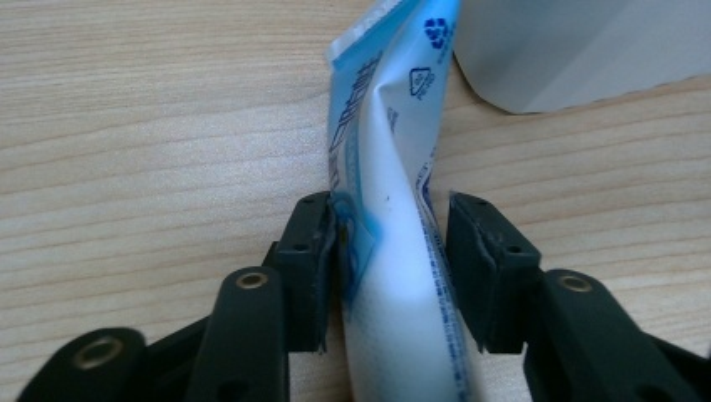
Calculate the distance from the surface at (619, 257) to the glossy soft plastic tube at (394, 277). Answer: 3.4 in
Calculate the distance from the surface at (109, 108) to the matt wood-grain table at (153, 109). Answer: 0.6 in
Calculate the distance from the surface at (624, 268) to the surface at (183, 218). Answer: 5.4 in
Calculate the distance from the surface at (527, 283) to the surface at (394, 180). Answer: 1.3 in
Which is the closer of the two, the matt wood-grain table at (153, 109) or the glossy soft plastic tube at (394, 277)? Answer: the glossy soft plastic tube
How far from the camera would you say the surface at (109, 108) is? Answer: 4.8 in
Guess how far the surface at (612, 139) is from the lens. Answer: 4.8 in
